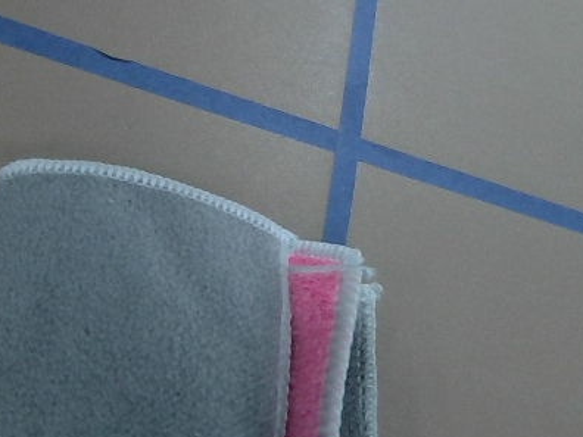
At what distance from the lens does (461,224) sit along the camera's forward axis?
0.930ft

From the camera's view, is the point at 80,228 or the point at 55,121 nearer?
the point at 80,228

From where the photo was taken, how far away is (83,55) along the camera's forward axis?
0.24 metres

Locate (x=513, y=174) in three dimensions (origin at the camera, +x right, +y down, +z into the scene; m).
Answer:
(0.097, -0.019, 0.301)

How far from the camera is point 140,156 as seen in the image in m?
0.24

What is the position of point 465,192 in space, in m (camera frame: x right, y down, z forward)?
(0.073, -0.011, 0.289)

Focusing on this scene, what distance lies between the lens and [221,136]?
0.25 m

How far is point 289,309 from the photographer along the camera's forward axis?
207 mm

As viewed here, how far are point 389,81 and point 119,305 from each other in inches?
6.09

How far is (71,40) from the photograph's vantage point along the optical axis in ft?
0.80

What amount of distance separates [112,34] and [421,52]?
0.13m

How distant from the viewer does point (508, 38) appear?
1.061 ft

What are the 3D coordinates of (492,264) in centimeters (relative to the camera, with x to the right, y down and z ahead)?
(8.2, 1.9, 28.3)

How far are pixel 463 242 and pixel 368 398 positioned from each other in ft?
0.30

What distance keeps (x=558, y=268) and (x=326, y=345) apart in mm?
144

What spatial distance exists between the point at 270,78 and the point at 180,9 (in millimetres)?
44

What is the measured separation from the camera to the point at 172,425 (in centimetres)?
18.9

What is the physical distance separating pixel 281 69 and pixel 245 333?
119 millimetres

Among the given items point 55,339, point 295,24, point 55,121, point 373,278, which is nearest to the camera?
point 55,339

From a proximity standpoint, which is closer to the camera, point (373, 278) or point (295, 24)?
point (373, 278)

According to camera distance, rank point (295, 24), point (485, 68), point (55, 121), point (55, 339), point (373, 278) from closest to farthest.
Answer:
point (55, 339) < point (55, 121) < point (373, 278) < point (295, 24) < point (485, 68)

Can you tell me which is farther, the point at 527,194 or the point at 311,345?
the point at 527,194

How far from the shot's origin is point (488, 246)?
285 millimetres
